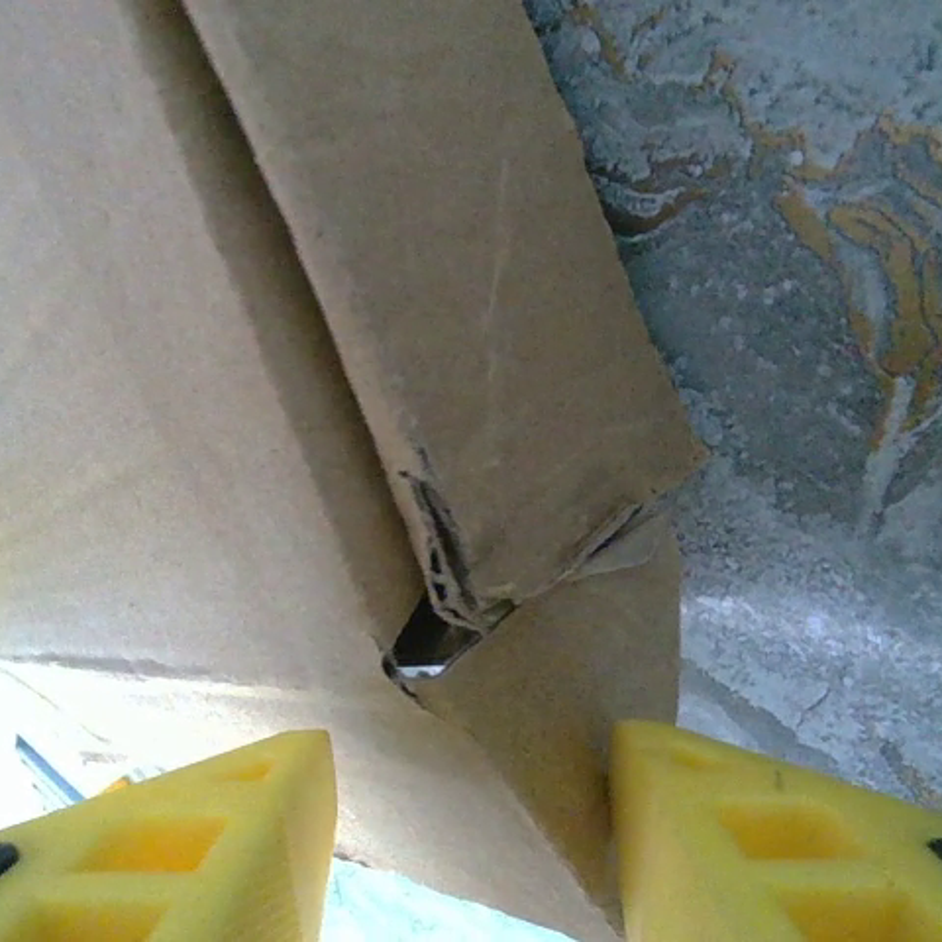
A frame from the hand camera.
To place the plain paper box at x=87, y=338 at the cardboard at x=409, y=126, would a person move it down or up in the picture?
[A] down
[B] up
B
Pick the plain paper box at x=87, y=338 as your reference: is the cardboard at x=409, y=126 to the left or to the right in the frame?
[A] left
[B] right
B
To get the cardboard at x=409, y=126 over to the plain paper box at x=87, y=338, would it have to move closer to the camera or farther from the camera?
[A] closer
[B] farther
B
